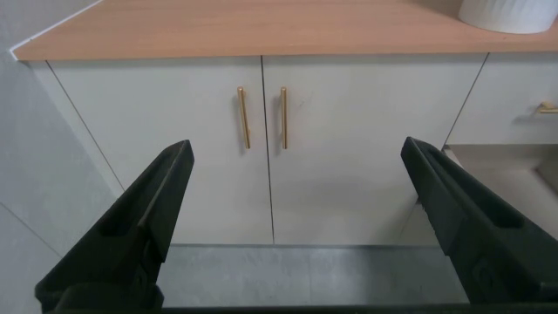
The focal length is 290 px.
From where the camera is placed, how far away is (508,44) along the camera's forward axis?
0.476m

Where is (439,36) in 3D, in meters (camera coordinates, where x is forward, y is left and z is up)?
(0.507, -0.300, 0.225)

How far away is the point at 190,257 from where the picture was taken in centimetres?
109.2

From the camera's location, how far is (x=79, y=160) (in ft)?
2.209

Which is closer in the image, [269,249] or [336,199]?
[336,199]

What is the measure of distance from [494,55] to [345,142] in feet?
1.027

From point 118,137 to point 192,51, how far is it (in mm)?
300

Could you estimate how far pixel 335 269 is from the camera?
104.0 cm

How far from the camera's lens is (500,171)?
0.802 metres

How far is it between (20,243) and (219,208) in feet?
1.453

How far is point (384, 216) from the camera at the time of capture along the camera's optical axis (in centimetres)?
85.8

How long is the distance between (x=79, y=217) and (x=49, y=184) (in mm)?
122

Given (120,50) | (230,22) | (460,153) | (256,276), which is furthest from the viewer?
(256,276)

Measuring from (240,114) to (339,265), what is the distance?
0.732 metres

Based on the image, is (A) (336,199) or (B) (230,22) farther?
(A) (336,199)

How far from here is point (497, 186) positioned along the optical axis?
0.766m

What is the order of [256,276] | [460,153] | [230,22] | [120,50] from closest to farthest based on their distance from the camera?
[120,50] < [230,22] < [460,153] < [256,276]

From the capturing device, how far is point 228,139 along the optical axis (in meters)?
0.651

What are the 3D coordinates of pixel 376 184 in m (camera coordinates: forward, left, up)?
(0.753, -0.271, -0.063)

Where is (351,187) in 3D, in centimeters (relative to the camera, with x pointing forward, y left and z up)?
(76.8, -20.9, -7.3)

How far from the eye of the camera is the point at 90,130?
2.105 feet

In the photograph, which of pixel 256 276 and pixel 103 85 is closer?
pixel 103 85

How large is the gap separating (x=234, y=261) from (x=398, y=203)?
631mm
